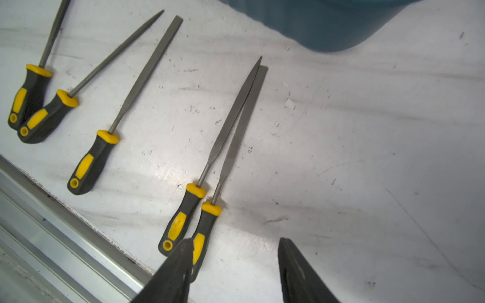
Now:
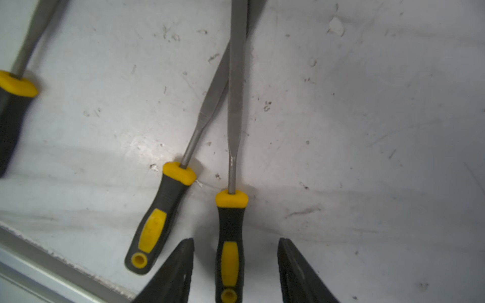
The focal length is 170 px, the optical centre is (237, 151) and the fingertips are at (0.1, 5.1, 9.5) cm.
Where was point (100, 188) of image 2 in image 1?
[146, 199]
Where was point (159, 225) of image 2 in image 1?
[181, 222]
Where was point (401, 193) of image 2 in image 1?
[344, 209]
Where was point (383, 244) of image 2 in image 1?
[335, 248]
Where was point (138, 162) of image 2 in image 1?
[171, 183]
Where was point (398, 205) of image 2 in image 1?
[343, 218]
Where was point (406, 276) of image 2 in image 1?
[356, 274]
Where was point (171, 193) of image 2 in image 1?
[190, 203]
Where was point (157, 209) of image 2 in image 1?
[181, 212]
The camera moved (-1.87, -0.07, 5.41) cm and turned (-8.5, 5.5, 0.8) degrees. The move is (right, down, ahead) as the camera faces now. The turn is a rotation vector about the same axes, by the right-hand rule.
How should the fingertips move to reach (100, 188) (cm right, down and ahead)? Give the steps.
Same point in image 1: (146, 199)
Lens distortion: small
With the camera's turn undone = (146, 199) rotated by (8.5, -5.5, -0.8) degrees = (128, 176)
Shift in x = 128 - 100 = 28 px
Pixels from centre = 128 - 237 = -109 px
Depth = (focal length · move right - pixels from centre · move ahead) / shift = (170 · (-1.87) - (-109) · 5.41) / 28 = (-317.9 - (-589.69)) / 28 = 271.79 / 28 = 9.7 cm
Right of the camera ≈ -7.8 cm
Down from the camera ≈ 1.9 cm
Offset = (right, down, depth) - fingertips = (-7.8, 1.9, 9.7) - (0.1, 5.1, 9.5) = (-7.9, -3.2, 0.2) cm
Would closing now pinch that exact spot? no
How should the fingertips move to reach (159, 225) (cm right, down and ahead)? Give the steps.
Same point in image 1: (181, 222)
Lens distortion: small, but non-square pixels can throw off triangulation
Depth ≈ 8.6 cm
Right of the camera ≈ -3.9 cm
Down from the camera ≈ 3.4 cm
Offset = (right, down, depth) - fingertips = (-3.9, 3.4, 8.6) - (0.1, 5.1, 9.5) = (-4.0, -1.7, -0.9) cm
Would closing now pinch that exact spot? no
